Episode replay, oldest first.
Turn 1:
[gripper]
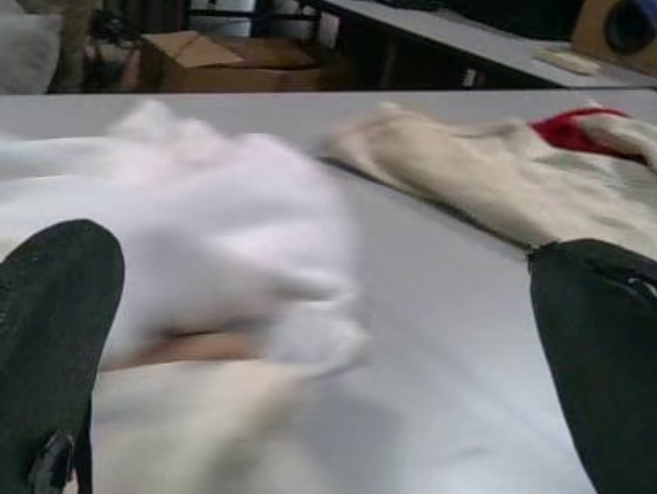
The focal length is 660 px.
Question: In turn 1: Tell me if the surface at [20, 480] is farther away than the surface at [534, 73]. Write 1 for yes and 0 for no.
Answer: 0

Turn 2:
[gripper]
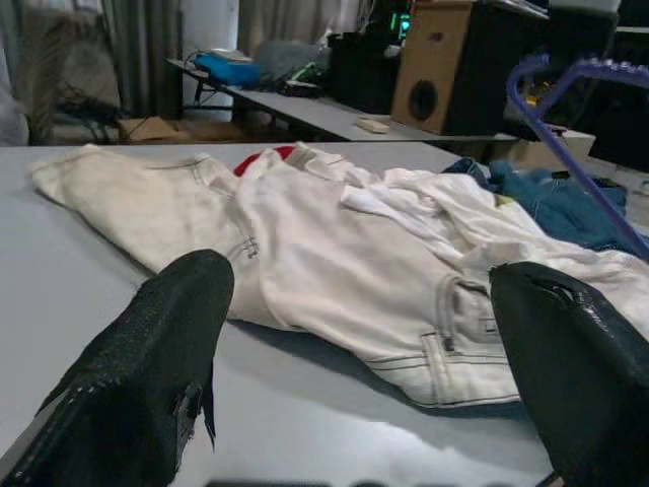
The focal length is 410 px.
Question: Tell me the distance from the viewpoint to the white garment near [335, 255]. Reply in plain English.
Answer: The white garment near [335, 255] is at a depth of 0.346m.

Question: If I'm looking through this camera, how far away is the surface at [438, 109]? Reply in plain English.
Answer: From the lens, the surface at [438, 109] is about 1.145m away.

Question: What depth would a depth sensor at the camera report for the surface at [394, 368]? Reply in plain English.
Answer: From where the picture was taken, the surface at [394, 368] is about 0.281m away.

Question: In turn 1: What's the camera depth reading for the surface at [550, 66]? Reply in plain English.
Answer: The surface at [550, 66] lies at roughly 1.171m from the camera.

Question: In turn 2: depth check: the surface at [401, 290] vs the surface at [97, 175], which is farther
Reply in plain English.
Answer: Between the surface at [401, 290] and the surface at [97, 175], the object deeper in the scene is the surface at [97, 175].

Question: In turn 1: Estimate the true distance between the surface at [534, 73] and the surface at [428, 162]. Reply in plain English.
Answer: The segment joining the surface at [534, 73] and the surface at [428, 162] has a length of 0.651m.

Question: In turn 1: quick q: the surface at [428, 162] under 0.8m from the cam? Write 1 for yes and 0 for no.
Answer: 1

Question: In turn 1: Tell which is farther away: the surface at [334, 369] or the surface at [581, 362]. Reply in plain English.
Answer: Between the surface at [334, 369] and the surface at [581, 362], the object deeper in the scene is the surface at [334, 369].

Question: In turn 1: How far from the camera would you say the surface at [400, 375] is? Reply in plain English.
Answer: Measured from the camera, the surface at [400, 375] is 0.342m away.

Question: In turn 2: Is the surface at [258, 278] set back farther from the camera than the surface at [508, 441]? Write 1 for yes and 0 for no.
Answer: 1

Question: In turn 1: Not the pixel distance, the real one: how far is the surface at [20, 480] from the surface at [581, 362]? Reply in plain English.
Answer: The surface at [20, 480] and the surface at [581, 362] are 0.070m apart.

